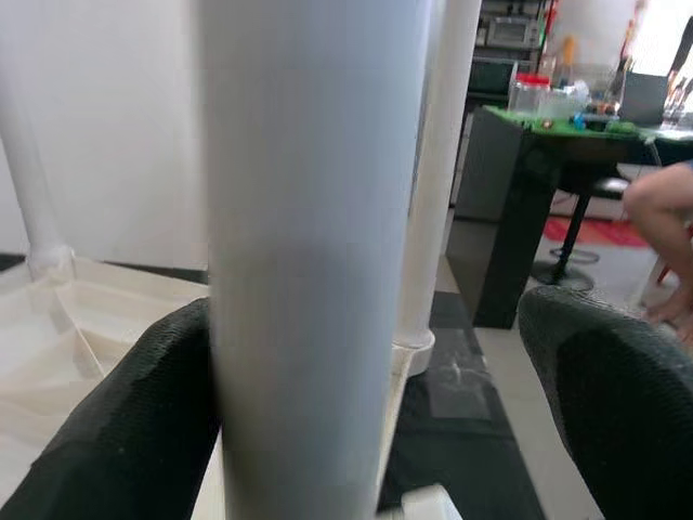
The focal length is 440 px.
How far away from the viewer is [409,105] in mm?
62

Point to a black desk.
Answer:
(521,207)

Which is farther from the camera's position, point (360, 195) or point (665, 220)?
point (665, 220)

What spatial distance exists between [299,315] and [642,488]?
54mm

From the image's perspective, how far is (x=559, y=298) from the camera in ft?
0.28

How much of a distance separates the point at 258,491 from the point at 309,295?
3.8cm

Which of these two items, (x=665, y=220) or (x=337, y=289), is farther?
(x=665, y=220)

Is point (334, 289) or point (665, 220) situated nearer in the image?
point (334, 289)

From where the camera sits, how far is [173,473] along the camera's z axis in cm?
6.3

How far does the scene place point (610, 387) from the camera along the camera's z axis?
0.216ft

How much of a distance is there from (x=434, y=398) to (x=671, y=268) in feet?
3.52

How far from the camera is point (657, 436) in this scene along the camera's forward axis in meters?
0.06

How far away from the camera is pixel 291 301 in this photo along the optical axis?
60 millimetres

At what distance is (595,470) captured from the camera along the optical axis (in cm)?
7.1

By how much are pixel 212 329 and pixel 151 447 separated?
18 millimetres

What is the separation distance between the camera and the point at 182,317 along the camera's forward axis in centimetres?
7.4

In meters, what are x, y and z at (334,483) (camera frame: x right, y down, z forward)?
(-0.003, 0.037, 0.074)

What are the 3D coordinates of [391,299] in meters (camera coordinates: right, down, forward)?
(0.007, 0.007, 0.076)
